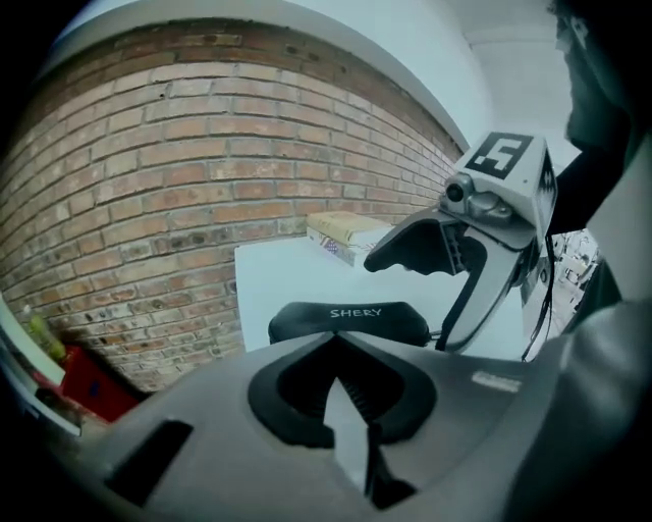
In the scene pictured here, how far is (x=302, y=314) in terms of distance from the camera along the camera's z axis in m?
0.14

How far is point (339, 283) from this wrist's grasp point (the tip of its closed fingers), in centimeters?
18.0

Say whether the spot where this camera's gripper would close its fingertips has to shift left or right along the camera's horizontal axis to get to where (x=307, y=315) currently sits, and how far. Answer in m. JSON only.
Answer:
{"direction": "left", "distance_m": 0.030}

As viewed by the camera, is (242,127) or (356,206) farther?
(356,206)

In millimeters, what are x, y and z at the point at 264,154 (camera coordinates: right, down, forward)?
(-182, -287, 359)

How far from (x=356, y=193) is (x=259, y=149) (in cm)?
37.6

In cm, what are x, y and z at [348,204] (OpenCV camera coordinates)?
(7.3, -20.9, 57.7)

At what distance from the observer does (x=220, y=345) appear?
1.642ft

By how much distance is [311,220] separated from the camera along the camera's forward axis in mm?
477

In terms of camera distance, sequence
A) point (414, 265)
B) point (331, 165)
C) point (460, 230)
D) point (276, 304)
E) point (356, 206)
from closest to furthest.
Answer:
point (460, 230)
point (414, 265)
point (276, 304)
point (331, 165)
point (356, 206)

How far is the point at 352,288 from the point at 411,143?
82.7 cm

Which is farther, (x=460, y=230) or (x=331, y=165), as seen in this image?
(x=331, y=165)

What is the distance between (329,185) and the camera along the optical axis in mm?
503

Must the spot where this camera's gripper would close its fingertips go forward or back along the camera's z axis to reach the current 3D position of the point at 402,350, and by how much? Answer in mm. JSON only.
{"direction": "back", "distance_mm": 36}

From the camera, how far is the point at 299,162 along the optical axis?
41.9 centimetres

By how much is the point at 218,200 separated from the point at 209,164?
0.318 feet

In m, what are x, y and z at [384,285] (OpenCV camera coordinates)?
(0.107, 0.055, 0.289)

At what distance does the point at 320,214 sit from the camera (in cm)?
49.4

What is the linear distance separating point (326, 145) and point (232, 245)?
0.43 metres

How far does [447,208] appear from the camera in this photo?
12.9 centimetres

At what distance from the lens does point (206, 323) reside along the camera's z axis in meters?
0.44

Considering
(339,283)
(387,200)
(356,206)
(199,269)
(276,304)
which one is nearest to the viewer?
(276,304)

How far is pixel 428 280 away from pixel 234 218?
522 mm

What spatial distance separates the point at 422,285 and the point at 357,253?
15.7 cm

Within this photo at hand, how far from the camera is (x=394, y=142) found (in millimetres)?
576

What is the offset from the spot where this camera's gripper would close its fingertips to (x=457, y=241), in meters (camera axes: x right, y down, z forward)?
(0.114, -0.070, 0.011)

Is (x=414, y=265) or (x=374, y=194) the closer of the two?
(x=414, y=265)
